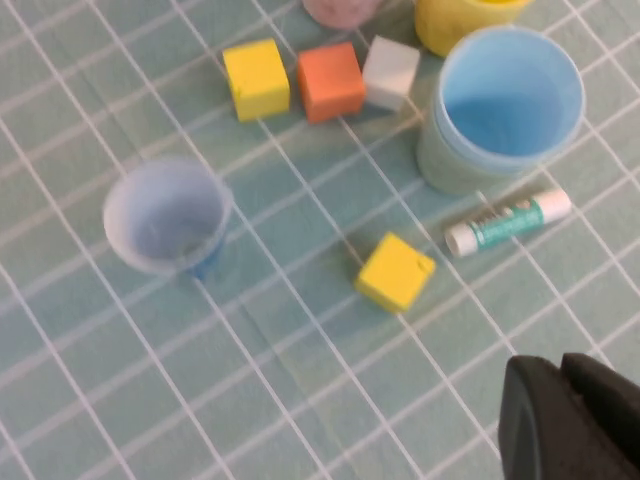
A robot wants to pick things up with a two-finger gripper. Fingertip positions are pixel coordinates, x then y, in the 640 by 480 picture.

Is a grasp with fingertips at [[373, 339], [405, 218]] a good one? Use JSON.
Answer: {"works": false, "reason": "blocked"}

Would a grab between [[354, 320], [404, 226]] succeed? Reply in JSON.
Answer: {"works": true}

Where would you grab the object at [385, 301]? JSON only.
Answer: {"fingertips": [[352, 253], [426, 303]]}

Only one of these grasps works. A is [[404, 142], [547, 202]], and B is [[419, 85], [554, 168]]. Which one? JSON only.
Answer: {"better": "B", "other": "slips"}

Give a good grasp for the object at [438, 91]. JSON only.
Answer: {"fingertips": [[434, 63], [562, 160]]}

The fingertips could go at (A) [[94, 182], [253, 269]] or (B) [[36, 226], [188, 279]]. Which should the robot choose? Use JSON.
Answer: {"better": "A", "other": "finger_hits_object"}

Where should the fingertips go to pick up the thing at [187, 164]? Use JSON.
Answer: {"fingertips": [[102, 266], [244, 181]]}

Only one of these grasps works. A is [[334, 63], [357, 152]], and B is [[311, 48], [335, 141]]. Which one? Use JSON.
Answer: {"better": "B", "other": "blocked"}

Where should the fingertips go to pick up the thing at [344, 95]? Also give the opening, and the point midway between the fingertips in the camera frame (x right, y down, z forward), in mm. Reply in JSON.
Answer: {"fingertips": [[312, 46], [346, 142]], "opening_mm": 74, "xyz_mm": [5, -105, 417]}

